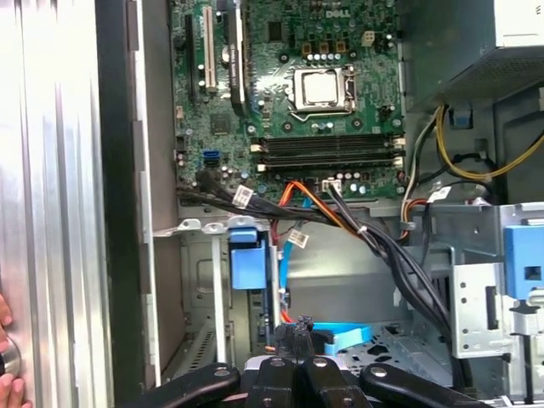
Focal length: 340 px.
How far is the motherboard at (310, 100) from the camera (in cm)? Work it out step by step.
Real span ≈ 24.3 cm
Endpoints: (175, 100), (399, 100)
Span in pixels = 399 - 175 = 224 px
Depth = focal length × real span / span in pixels = 340 × 24.3 / 224 = 36.9 cm
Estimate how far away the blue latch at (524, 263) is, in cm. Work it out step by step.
Real span ≈ 4.6 cm
Endpoints: (524, 225), (524, 299)
Span in pixels = 299 - 225 = 74 px
Depth = focal length × real span / span in pixels = 340 × 4.6 / 74 = 21.1 cm
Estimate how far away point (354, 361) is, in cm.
30.9
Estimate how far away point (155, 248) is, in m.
0.289
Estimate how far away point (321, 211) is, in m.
0.315
